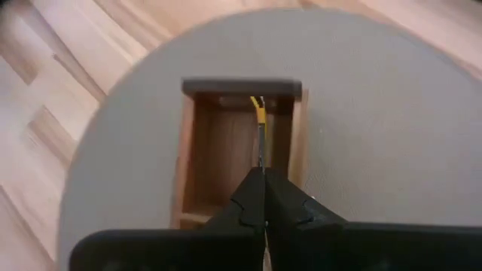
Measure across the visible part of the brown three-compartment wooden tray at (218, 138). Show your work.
Actual size ~ 7.9 cm
Opposite edges: (178, 150), (305, 158)
Size in pixels = sqrt((305 - 178)**2 + (158 - 150)**2) = 127 px
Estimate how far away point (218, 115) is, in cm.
18.3
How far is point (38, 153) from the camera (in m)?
0.244
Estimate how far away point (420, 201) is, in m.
0.165
